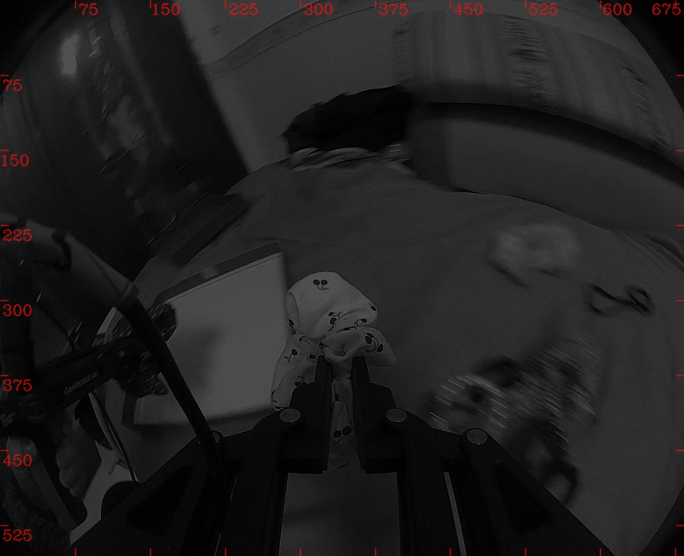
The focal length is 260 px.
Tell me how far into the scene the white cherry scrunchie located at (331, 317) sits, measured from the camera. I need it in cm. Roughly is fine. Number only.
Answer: 13
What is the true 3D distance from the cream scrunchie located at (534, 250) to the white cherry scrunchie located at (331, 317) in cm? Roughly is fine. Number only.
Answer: 28
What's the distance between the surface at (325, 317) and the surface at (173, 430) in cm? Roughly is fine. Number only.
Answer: 26
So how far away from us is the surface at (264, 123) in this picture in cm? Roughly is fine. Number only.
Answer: 95
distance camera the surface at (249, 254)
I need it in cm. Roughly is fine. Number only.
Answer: 41
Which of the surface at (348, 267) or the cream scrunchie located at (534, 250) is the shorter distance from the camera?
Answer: cream scrunchie located at (534, 250)
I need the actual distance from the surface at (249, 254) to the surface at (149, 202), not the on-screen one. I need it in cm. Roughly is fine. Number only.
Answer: 76
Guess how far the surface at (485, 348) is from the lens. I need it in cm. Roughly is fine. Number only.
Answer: 23
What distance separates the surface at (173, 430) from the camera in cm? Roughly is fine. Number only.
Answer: 24
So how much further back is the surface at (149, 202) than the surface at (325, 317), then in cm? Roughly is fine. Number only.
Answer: 65
